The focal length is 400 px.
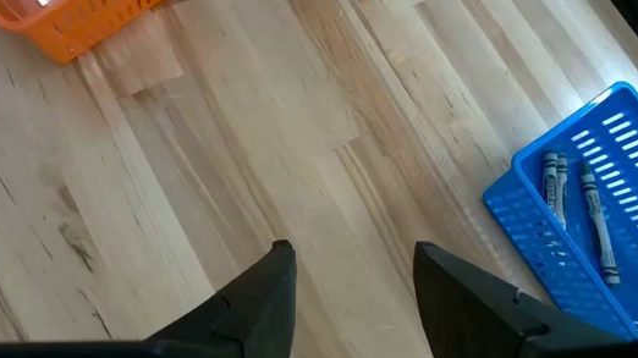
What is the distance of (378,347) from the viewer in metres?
0.229

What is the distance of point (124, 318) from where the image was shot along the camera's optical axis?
20.8 cm

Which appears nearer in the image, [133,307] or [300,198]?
[133,307]

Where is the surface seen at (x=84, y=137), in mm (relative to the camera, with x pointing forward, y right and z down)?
(232, -136, -24)

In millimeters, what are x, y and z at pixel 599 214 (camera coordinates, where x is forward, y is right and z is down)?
(273, 198, 25)

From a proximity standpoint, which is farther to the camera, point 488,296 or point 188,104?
point 188,104

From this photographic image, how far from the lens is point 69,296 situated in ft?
0.677

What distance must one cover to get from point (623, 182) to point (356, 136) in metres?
0.192

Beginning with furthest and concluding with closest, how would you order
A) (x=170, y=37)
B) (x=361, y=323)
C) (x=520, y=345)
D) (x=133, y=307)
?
(x=170, y=37), (x=361, y=323), (x=133, y=307), (x=520, y=345)

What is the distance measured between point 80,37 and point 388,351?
0.250 m

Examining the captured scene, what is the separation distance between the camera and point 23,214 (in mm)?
214

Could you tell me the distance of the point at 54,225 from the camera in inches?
8.47

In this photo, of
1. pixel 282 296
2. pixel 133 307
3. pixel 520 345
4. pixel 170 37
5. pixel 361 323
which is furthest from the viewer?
pixel 170 37

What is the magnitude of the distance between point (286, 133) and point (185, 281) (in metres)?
0.108

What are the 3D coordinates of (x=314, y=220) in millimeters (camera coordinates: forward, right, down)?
(244, -2, 26)

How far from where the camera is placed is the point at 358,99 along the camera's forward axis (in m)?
0.274

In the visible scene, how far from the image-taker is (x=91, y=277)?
211 millimetres

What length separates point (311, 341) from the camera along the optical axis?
0.223 meters

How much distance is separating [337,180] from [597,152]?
0.619ft

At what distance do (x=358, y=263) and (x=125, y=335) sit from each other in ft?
0.442

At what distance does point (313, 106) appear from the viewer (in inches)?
10.47

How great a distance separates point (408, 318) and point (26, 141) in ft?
0.803

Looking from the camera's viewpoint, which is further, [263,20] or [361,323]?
[263,20]
